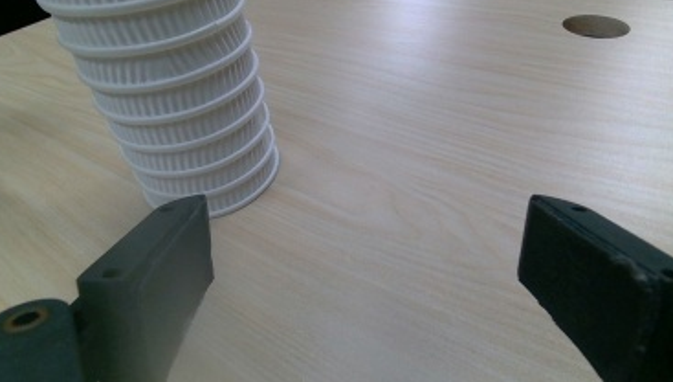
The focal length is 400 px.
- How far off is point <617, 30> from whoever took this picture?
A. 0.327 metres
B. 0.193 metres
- A.
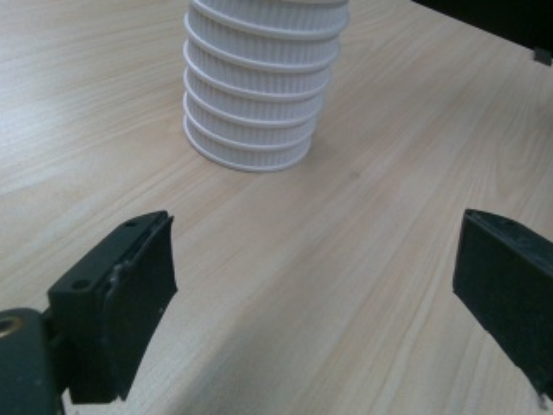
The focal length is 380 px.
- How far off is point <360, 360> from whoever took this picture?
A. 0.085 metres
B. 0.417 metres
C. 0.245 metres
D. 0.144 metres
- D.
